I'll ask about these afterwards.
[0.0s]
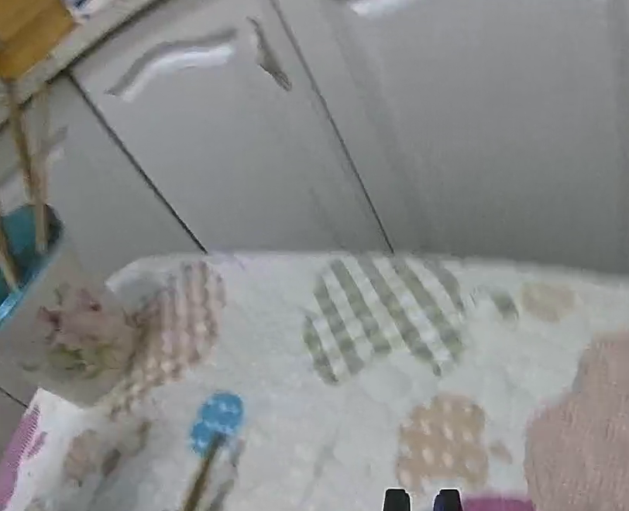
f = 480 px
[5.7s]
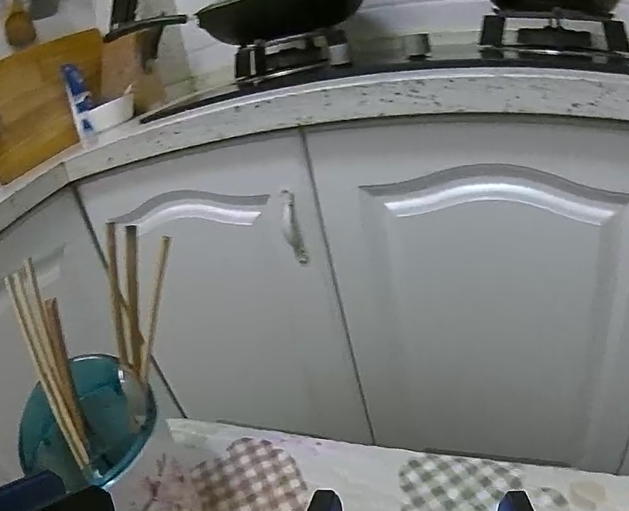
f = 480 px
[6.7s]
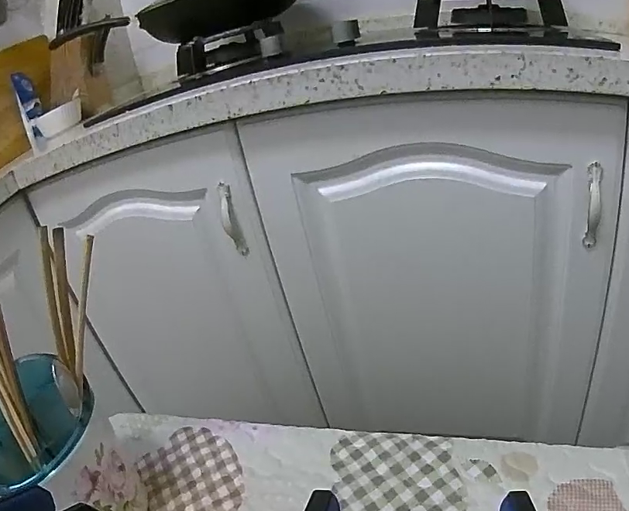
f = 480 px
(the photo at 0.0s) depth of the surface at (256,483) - 22.8cm
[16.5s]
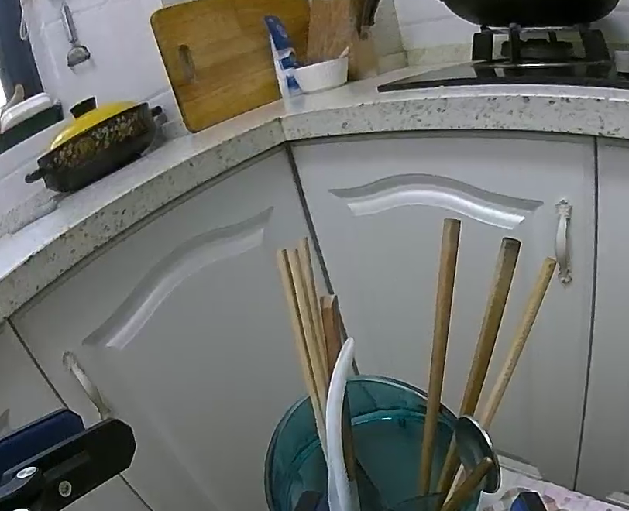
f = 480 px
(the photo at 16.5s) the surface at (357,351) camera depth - 89.2cm
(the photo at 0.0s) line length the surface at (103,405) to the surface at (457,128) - 46.1cm
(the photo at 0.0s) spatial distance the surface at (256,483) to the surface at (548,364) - 16.1cm
